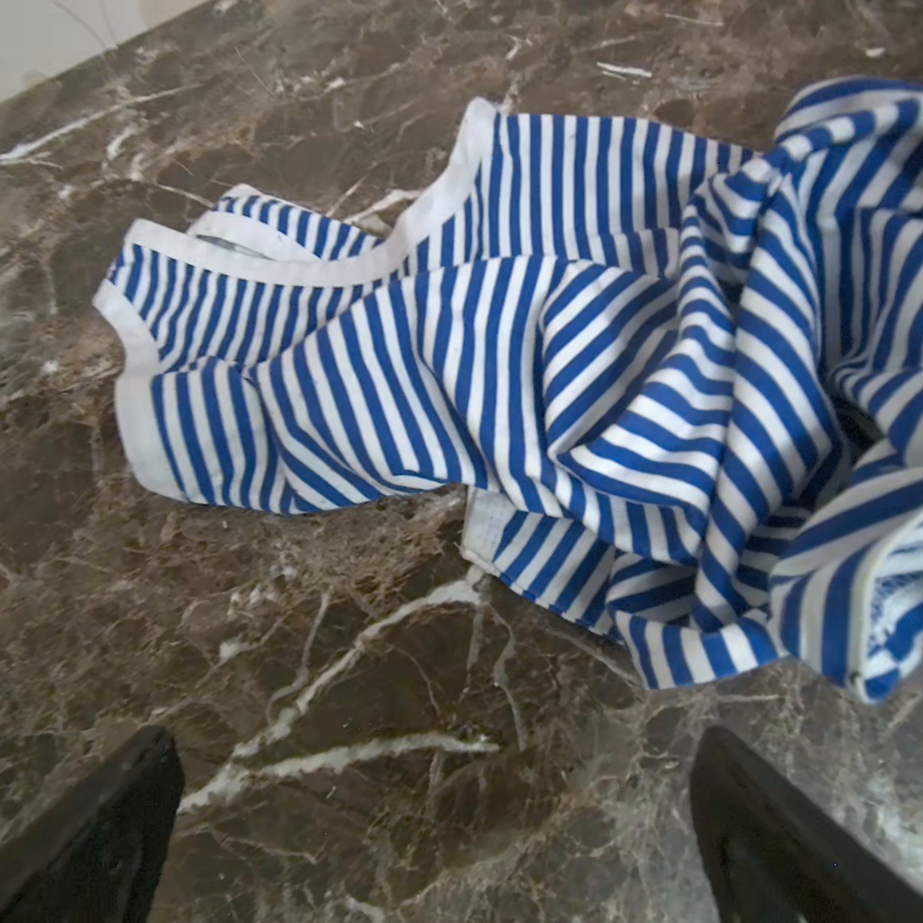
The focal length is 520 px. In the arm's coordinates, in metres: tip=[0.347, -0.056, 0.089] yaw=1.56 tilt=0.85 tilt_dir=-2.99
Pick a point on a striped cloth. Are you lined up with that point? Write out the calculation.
Striped cloth: at (741, 373)
Going straight down, the gripper lands at: (479, 718)
Offset right in the image ≈ 0.078 m
Offset up in the image ≈ 0.082 m
Image right, in the arm's axes = (cos(yaw), sin(yaw)) = (cos(1.56), sin(1.56)) = (0.011, 1.000)
Image up, in the arm's axes = (-sin(yaw), cos(yaw)) = (-1.000, 0.011)
Move = offset right × image right + offset up × image up = 0.078 × (0.011, 1.000) + 0.082 × (-1.000, 0.011) = (-0.081, 0.079) m
New position = tip + move = (0.347, -0.056) + (-0.081, 0.079) = (0.266, 0.023) m
Distance to move = √((-0.081)² + 0.079²) = 0.113 m
Lined up (within 0.02 m)? 0.113 ≥ 0.02, so no
